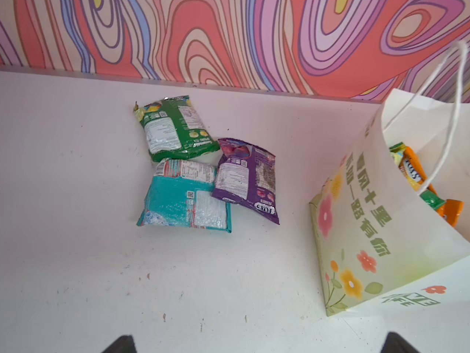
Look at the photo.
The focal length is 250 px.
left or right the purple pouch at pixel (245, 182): left
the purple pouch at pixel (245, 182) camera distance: 445 millimetres
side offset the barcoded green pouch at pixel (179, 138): left 141 millimetres
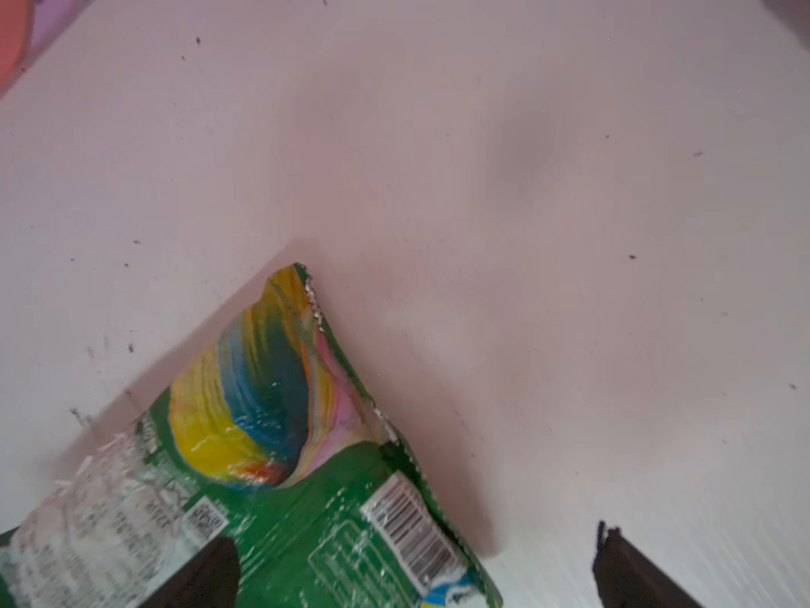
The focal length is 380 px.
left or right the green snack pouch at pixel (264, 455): left
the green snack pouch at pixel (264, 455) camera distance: 124 millimetres
